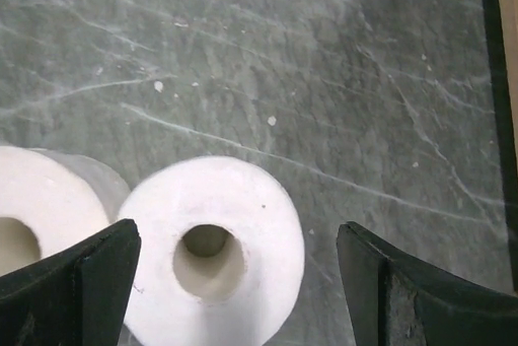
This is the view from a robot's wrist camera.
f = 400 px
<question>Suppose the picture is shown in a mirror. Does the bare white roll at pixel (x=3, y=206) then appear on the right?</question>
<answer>yes</answer>
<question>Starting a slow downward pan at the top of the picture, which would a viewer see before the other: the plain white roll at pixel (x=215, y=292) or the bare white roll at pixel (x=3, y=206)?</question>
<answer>the bare white roll</answer>
